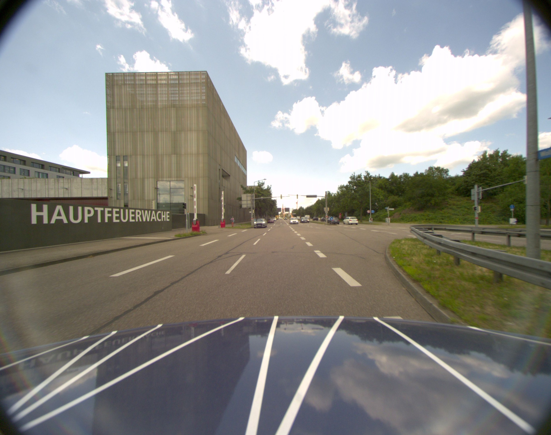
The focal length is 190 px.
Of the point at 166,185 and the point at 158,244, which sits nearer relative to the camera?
the point at 158,244

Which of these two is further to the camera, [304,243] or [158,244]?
[158,244]

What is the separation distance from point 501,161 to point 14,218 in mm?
80290

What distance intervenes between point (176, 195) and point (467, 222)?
56.1 m

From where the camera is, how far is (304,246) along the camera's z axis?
1092 cm

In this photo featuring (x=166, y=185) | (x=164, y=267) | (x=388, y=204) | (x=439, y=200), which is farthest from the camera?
(x=388, y=204)

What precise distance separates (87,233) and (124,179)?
27129mm

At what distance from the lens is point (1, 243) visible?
8729mm

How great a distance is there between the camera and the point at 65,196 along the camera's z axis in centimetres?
3452

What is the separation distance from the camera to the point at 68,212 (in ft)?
37.7

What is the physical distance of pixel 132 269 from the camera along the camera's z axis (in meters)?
6.80

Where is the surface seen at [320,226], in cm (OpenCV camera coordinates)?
(698, 109, 3069)

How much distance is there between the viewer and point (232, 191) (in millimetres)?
50354

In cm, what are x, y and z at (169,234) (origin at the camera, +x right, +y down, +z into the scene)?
(-1025, 145, 1851)

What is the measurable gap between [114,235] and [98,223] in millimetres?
1559

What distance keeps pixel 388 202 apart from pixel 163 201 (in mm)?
54831

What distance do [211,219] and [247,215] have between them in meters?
36.6

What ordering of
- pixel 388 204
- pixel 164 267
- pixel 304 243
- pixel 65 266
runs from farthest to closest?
pixel 388 204 > pixel 304 243 > pixel 65 266 > pixel 164 267

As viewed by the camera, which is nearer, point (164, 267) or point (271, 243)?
point (164, 267)

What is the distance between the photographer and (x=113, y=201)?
34.2m

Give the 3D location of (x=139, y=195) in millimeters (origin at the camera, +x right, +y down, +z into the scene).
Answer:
(-24110, -4228, 34018)

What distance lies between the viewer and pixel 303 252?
9301mm

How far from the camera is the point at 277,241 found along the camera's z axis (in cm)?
1335
